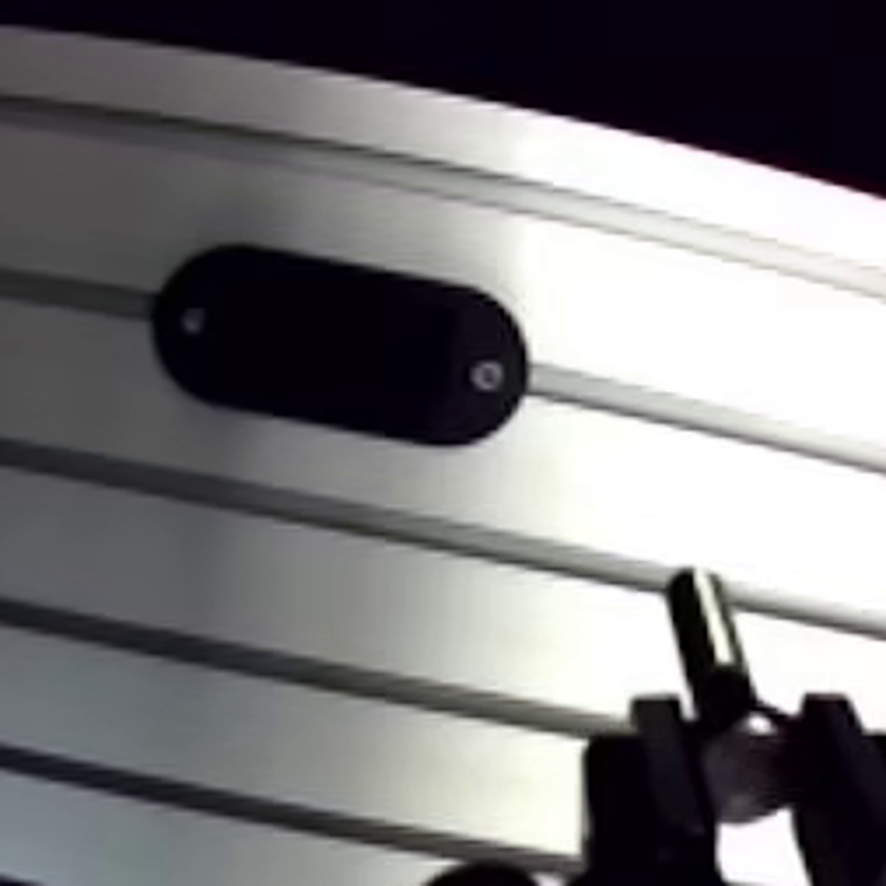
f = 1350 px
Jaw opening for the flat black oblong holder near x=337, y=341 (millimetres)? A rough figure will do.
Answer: Around 45 mm, I'd say.
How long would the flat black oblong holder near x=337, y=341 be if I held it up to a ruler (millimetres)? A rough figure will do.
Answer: It's 107 mm long.
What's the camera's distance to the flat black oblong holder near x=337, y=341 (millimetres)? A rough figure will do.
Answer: Depth: 359 mm.
